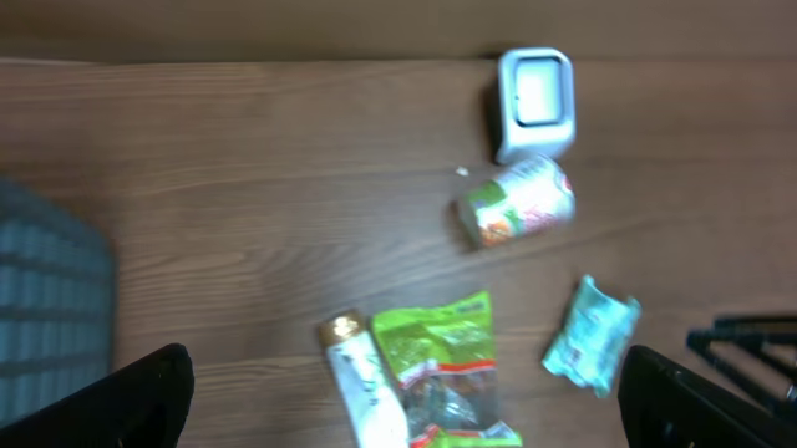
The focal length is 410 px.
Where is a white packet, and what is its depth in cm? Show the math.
Position in the image: (582, 359)
Endpoints: (573, 382), (613, 298)
Apparent size = √((613 - 573)² + (382 - 298)²) = 93 px
Real size ≈ 11.0 cm
Depth = focal length · real size / apparent size = 410 · 11.0 / 93 = 48.5 cm
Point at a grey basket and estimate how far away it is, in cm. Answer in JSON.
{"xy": [56, 259], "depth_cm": 32.7}
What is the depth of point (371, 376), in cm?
42.4
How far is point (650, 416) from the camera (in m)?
0.077
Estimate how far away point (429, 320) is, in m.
0.465
